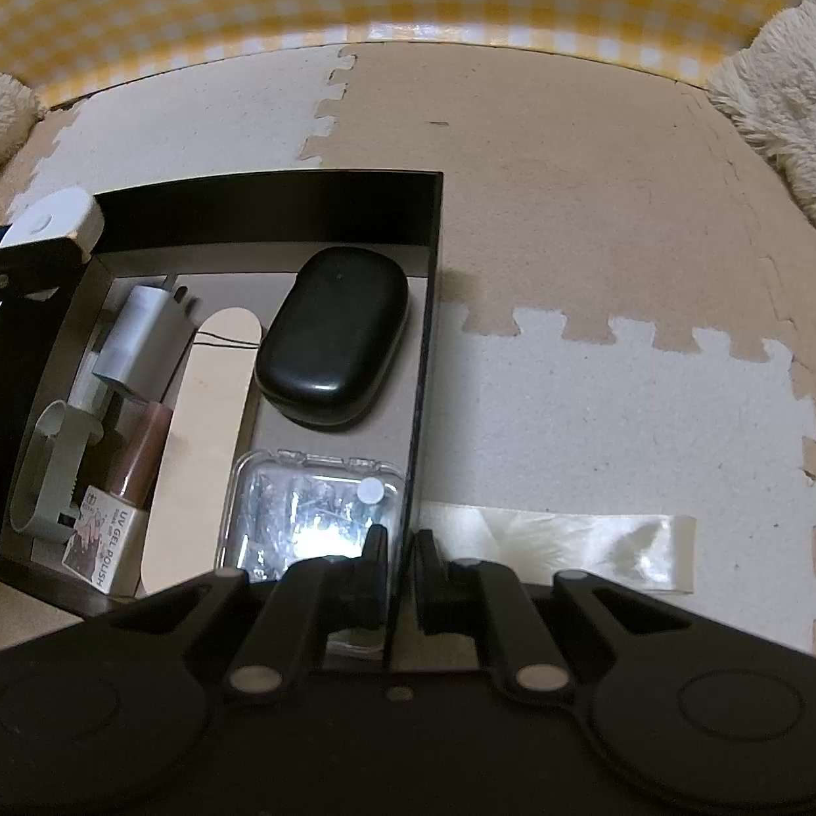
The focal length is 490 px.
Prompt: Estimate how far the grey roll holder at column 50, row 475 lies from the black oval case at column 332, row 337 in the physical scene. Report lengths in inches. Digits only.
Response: 5.4

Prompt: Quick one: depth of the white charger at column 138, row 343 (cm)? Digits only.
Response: 18.7

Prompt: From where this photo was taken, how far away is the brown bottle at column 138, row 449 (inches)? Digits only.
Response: 7.4

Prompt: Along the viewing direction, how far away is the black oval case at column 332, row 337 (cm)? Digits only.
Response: 18.7

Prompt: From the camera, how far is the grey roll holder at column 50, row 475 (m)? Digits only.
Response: 0.169

